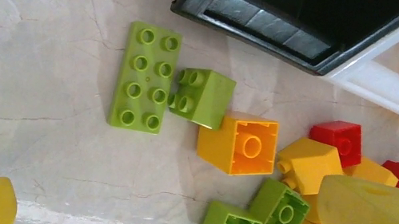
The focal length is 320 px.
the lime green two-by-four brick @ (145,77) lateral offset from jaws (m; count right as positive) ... -0.011
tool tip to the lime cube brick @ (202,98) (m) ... 0.089
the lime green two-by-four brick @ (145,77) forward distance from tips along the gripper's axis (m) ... 0.098
